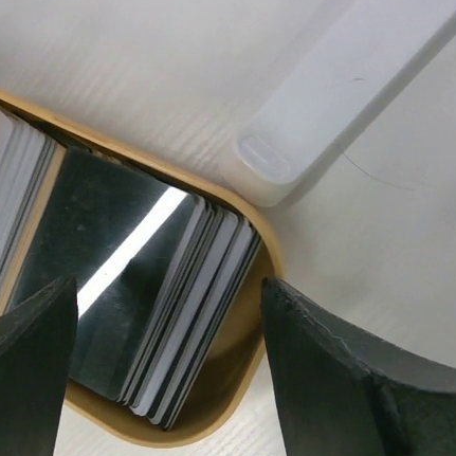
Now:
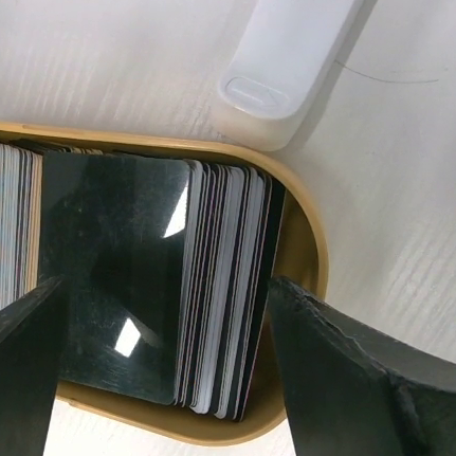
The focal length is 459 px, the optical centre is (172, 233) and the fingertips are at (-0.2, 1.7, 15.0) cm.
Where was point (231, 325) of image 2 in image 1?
[188, 345]
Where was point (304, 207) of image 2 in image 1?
[274, 262]
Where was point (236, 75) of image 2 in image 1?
[251, 133]
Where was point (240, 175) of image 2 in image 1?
[235, 220]
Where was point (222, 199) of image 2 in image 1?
[213, 236]
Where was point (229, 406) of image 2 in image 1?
[164, 415]
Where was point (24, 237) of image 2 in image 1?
[26, 214]
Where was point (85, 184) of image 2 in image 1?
[97, 186]
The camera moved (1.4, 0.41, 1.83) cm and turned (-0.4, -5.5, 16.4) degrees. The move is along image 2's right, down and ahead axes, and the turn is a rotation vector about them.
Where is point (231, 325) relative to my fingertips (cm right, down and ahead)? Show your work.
In image 1: (188, 345)
Lens distortion: small
With the camera's turn undone = (188, 345) rotated by (0.4, 5.5, -16.4) degrees = (263, 327)
Parallax in x = 263 - 231 = 32 px
Pixels from centre = 263 - 172 = 91 px
Depth = (focal length * move right - pixels from centre * move ahead) / parallax = (459 * 1.4 - 91 * 1.83) / 32 = (642.6 - 166.53) / 32 = 476.07 / 32 = 14.9 cm
Right of the camera = (x - centre x) * depth / focal length = (231 - 172) * 14.9 / 459 = 1.9 cm
Down from the camera = (y - centre y) * depth / focal length = (325 - 233) * 14.9 / 459 = 3.0 cm
From the fingertips = (right, down, depth) - fingertips = (1.9, 3.0, 14.9) - (-0.2, 1.7, 15.0) = (2.1, 1.3, -0.1) cm
Is that point where the fingertips would close? maybe
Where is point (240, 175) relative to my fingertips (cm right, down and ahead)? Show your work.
In image 1: (235, 220)
Lens distortion: small
With the camera's turn undone = (235, 220) rotated by (0.4, 5.5, -16.4) degrees = (273, 193)
Parallax in x = 273 - 240 = 33 px
Pixels from centre = 273 - 172 = 101 px
Depth = (focal length * move right - pixels from centre * move ahead) / parallax = (459 * 1.4 - 101 * 1.83) / 33 = (642.6 - 184.83) / 33 = 457.77 / 33 = 13.9 cm
Right of the camera = (x - centre x) * depth / focal length = (240 - 172) * 13.9 / 459 = 2.1 cm
Down from the camera = (y - centre y) * depth / focal length = (175 - 233) * 13.9 / 459 = -1.8 cm
From the fingertips = (right, down, depth) - fingertips = (2.1, -1.8, 13.9) - (-0.2, 1.7, 15.0) = (2.3, -3.5, -1.1) cm
Is that point where the fingertips would close? no
